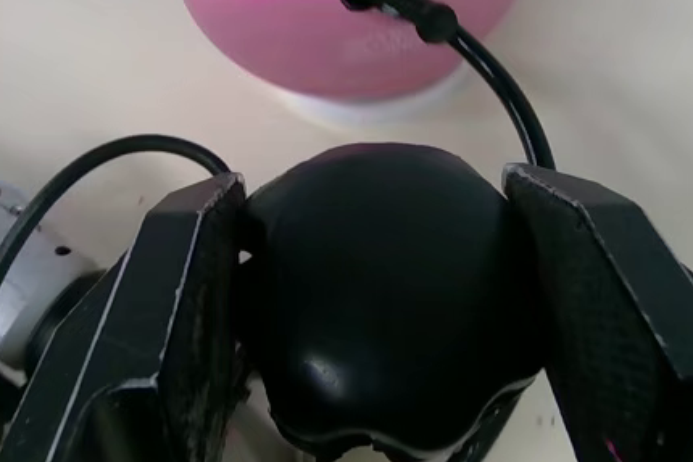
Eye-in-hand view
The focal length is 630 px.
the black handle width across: 39 mm
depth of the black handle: 77 mm
